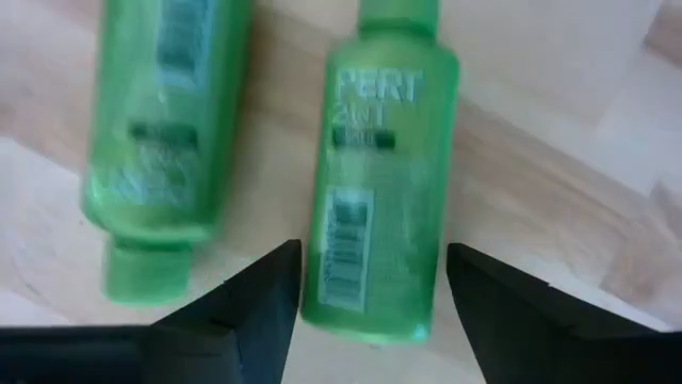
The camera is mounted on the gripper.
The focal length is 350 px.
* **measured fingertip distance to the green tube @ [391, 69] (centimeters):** 5.5
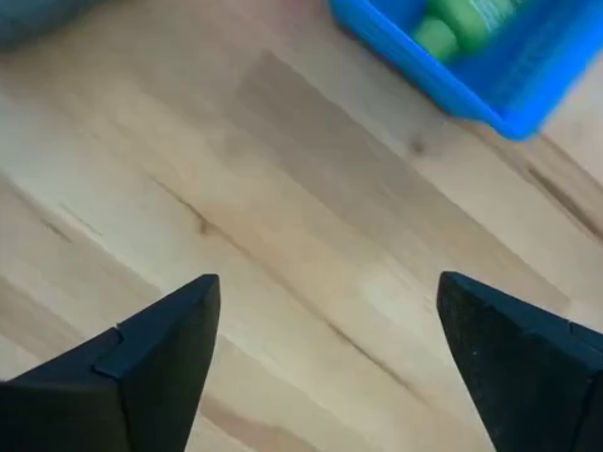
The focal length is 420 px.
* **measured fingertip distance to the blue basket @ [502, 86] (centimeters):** 15.6
